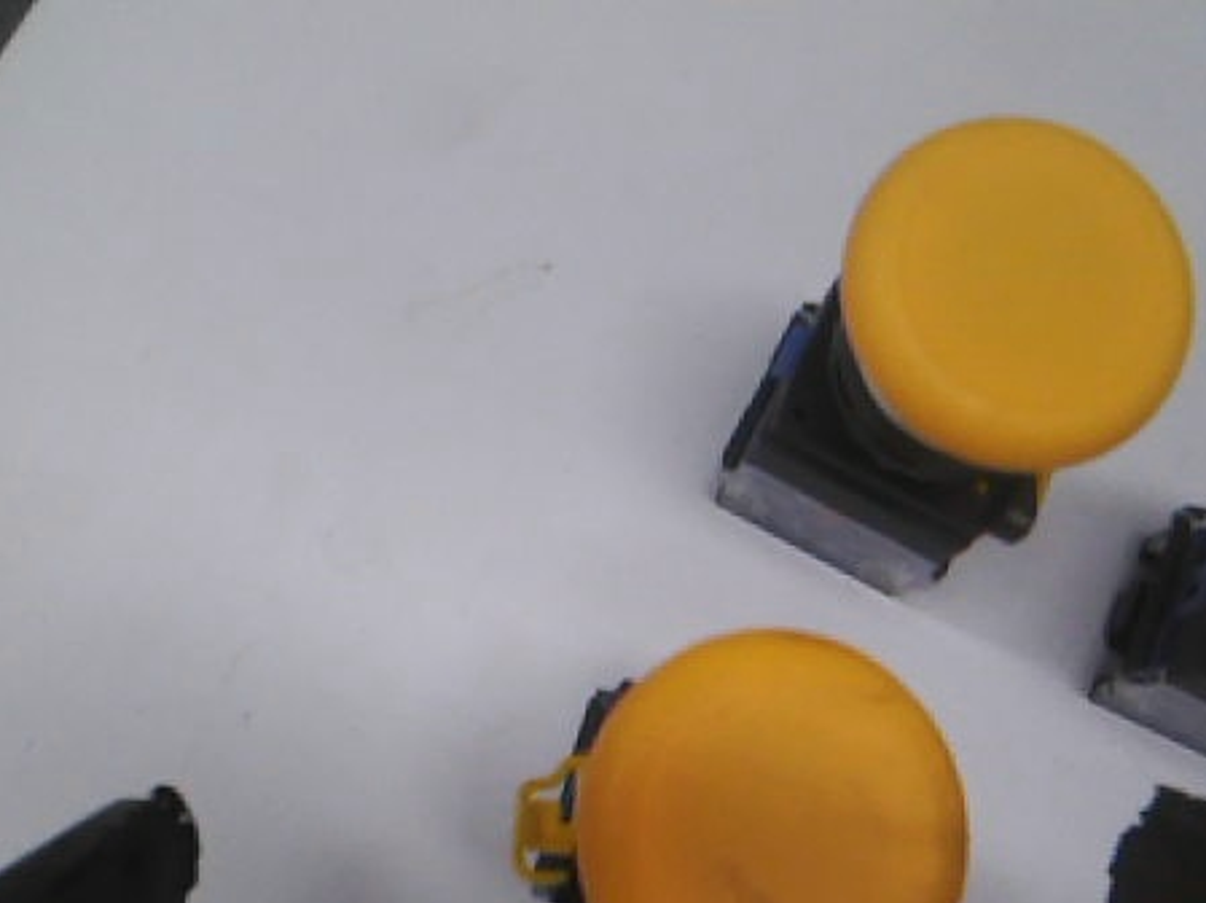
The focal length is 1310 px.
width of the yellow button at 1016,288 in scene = 3.7 cm
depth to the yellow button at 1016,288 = 13.9 cm
